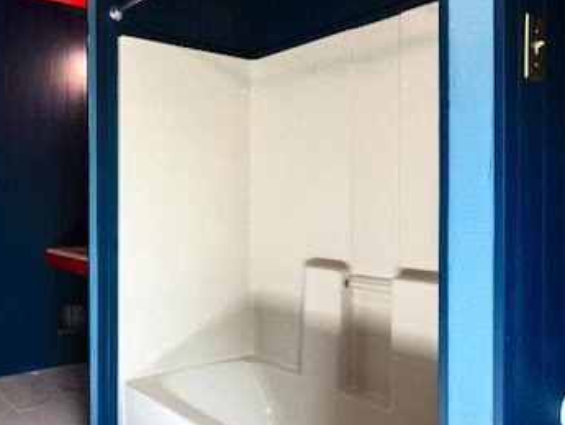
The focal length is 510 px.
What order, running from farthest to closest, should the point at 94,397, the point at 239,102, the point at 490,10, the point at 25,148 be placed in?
1. the point at 25,148
2. the point at 239,102
3. the point at 94,397
4. the point at 490,10

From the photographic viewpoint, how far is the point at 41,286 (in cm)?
334

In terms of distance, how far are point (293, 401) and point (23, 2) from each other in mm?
2959

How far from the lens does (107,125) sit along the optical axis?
6.93 ft

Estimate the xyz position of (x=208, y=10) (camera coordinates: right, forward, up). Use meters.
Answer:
(-0.37, 2.48, 0.99)

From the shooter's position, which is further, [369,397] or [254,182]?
[254,182]

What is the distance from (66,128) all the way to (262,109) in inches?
63.7

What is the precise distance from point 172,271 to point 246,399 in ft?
2.32

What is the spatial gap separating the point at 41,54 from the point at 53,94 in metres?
0.27

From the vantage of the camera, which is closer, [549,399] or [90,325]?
[549,399]

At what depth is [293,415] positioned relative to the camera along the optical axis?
7.83 feet

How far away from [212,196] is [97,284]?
28.1 inches

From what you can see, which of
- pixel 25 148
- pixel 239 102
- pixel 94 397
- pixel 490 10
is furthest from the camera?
pixel 25 148

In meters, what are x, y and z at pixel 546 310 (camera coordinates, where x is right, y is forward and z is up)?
(0.52, 1.15, -0.20)

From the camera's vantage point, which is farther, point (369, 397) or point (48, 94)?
point (48, 94)

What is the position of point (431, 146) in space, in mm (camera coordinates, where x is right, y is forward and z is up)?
(536, 2046, 246)

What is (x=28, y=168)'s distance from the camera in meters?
3.26

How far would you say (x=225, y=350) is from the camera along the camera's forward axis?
255 centimetres

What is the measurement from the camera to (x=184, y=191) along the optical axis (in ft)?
7.82

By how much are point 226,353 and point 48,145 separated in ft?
6.44

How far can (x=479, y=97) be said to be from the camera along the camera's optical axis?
104 cm

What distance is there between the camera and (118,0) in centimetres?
216

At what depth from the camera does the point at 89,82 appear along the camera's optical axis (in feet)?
7.01
